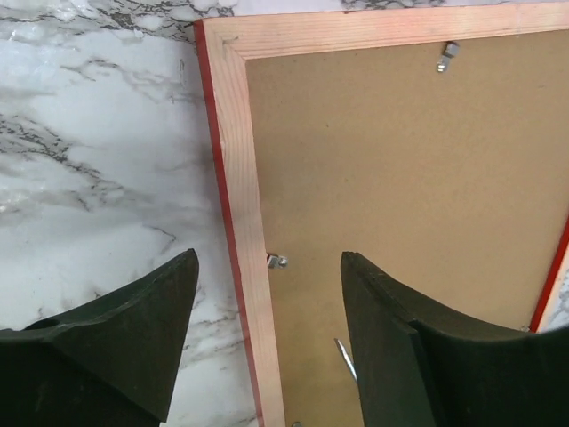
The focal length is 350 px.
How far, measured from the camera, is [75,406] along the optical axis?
66 mm

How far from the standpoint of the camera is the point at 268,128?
0.547 ft

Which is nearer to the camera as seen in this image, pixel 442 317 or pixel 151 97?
pixel 442 317

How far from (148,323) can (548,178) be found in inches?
13.45

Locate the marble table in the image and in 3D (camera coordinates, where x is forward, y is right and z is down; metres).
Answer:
(89, 178), at (0.151, -0.086, -0.017)

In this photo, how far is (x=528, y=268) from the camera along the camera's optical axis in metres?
0.35

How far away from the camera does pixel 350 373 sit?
0.28 meters

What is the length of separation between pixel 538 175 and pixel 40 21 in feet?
1.13

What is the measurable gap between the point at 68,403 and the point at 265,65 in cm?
13.9

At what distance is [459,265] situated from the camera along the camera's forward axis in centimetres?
28.7

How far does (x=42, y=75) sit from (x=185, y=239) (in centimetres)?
9.2

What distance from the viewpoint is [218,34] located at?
0.448 ft

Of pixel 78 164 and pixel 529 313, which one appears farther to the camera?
pixel 529 313

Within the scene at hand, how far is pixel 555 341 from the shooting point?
0.04m

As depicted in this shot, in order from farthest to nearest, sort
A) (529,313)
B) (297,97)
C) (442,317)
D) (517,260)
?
(529,313)
(517,260)
(297,97)
(442,317)

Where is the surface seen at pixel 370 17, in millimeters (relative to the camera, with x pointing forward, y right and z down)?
(163, 39, -95)

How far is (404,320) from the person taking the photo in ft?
0.26

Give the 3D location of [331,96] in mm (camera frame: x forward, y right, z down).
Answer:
(174, 22, -61)
